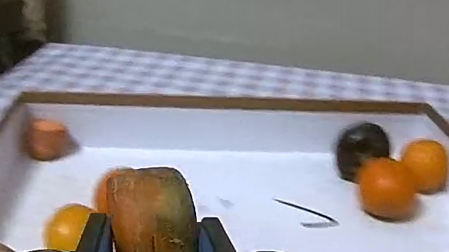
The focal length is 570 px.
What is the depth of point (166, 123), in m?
0.45
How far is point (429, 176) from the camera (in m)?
0.37
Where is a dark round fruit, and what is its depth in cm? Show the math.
Location: (362, 142)
Opposite edges: (335, 165), (384, 130)
Apparent span = √((384 − 335)² + (165 − 130)²) = 60 px
Actual span ≈ 4.3 cm
Distance = focal length × actual span / apparent span = 570 × 4.3 / 60 = 40.9 cm
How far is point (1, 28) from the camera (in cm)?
68.4
